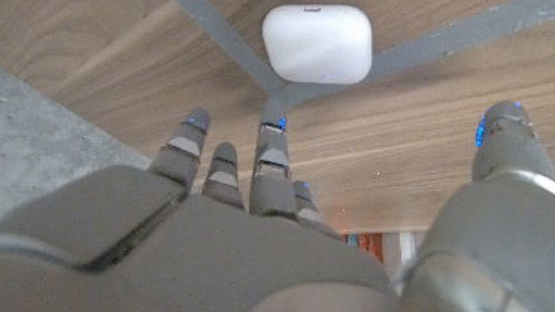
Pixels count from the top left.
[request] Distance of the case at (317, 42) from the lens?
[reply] 0.169 metres or so.
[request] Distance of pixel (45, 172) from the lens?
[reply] 0.336 metres or so.
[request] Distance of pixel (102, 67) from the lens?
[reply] 0.275 metres or so.
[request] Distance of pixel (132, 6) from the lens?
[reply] 0.211 metres or so.
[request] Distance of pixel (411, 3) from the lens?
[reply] 0.156 metres or so.
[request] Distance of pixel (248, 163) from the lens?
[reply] 0.350 metres or so.
